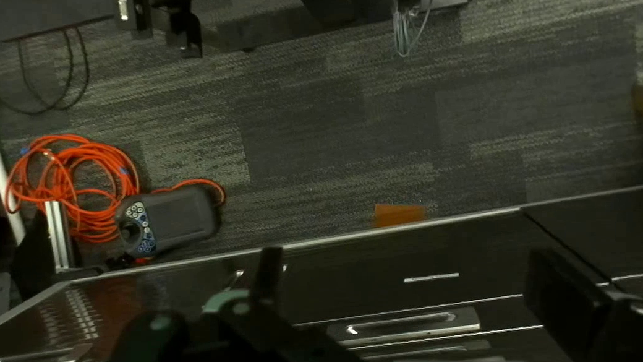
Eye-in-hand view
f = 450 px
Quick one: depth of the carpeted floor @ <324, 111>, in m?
1.219 meters
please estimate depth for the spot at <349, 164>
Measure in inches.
48.7 inches
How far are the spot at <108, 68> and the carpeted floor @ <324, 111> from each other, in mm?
621 millimeters
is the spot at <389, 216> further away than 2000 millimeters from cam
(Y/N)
N
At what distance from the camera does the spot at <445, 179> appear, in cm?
120.5 centimeters
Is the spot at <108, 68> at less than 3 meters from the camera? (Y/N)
Y
